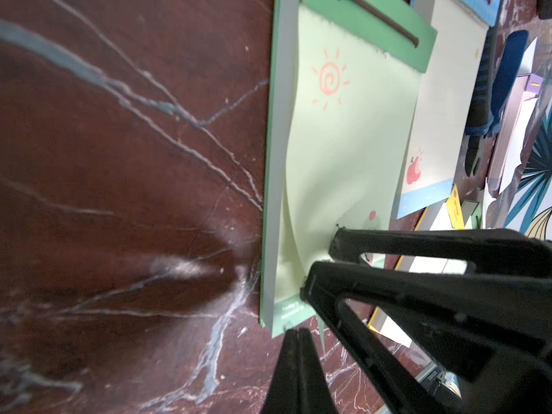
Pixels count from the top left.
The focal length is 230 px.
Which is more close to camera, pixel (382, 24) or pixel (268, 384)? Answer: Going with pixel (382, 24).
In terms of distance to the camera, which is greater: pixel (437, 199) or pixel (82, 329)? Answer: pixel (437, 199)
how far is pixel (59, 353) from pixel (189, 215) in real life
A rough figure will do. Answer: About 5 centimetres apart.
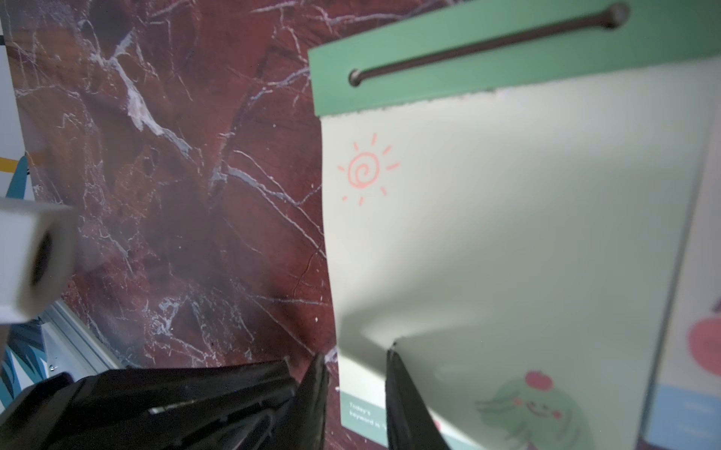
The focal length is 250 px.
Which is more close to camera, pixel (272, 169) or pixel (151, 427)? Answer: Going with pixel (151, 427).
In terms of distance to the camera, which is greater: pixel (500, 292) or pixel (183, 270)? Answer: pixel (183, 270)
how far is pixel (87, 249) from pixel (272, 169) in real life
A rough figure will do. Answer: About 26 centimetres apart.
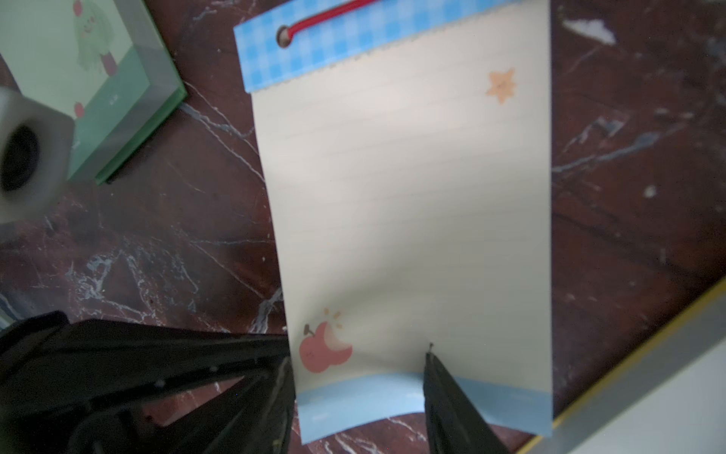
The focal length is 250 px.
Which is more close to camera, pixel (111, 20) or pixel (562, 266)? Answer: Going with pixel (562, 266).
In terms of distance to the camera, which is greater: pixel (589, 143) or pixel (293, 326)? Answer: pixel (293, 326)
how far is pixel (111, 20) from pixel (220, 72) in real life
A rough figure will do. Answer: About 5 centimetres apart.
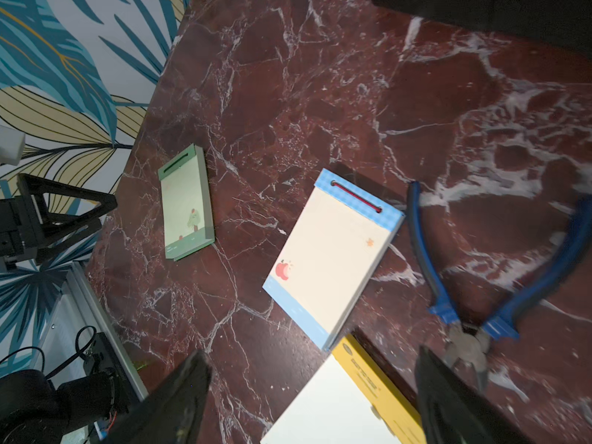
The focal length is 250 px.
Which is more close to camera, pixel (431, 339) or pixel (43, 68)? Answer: Going with pixel (431, 339).
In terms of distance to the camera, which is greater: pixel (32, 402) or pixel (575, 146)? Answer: pixel (32, 402)
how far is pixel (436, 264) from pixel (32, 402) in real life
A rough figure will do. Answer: About 49 centimetres apart.
